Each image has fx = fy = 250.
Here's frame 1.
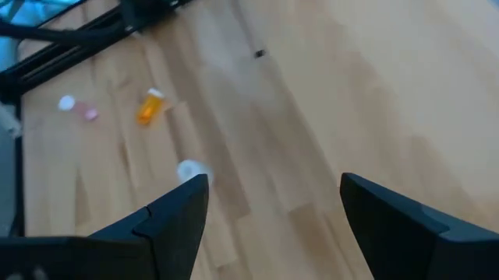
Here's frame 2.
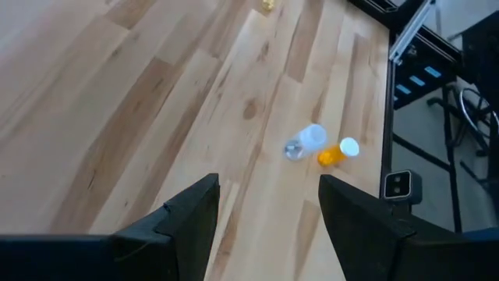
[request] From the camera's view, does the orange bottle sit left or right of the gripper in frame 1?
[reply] left
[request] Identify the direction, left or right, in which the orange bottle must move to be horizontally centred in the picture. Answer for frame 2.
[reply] left
